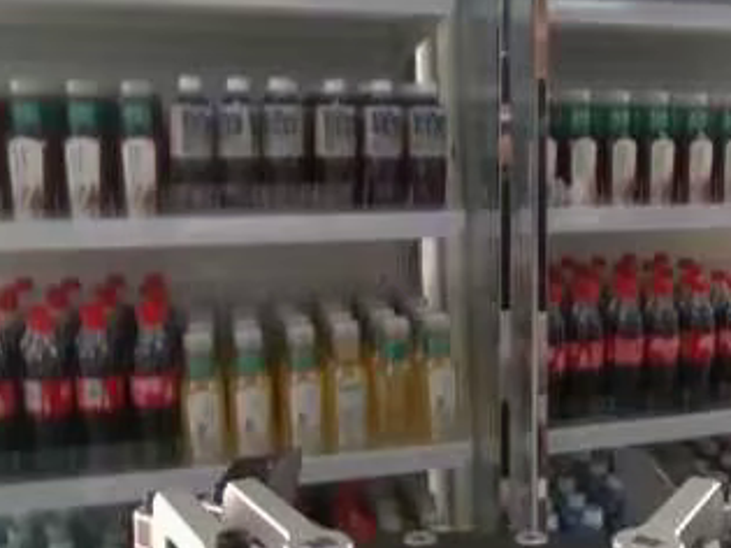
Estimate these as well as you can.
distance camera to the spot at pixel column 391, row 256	1.189 meters
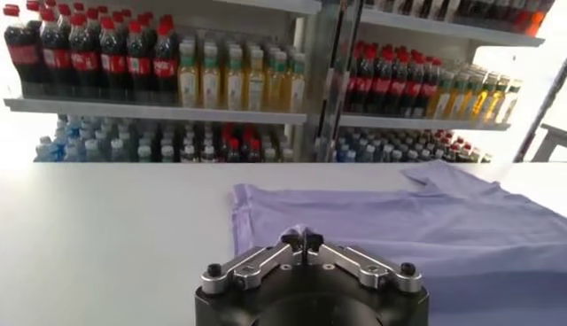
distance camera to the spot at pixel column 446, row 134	1.394 meters
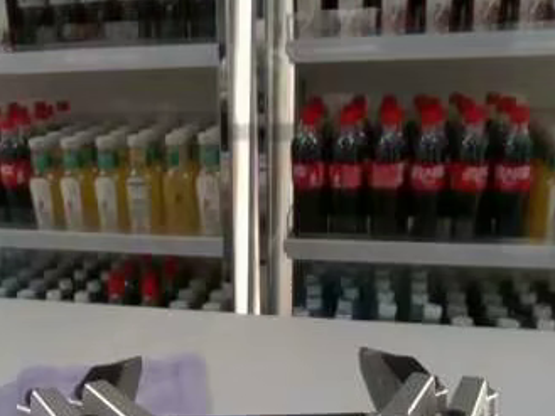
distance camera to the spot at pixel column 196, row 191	1.074 meters
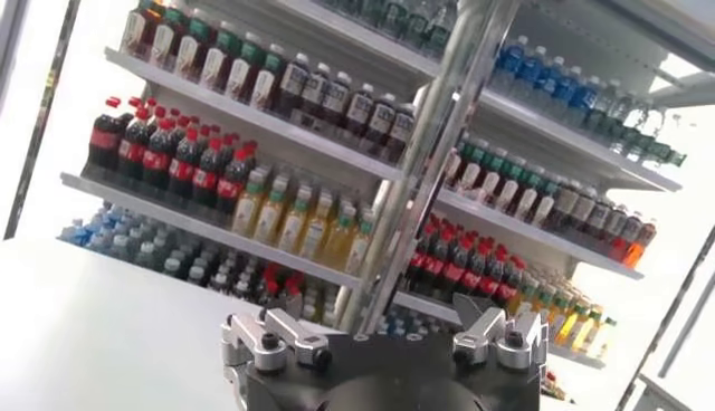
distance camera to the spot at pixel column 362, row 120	1.121 meters
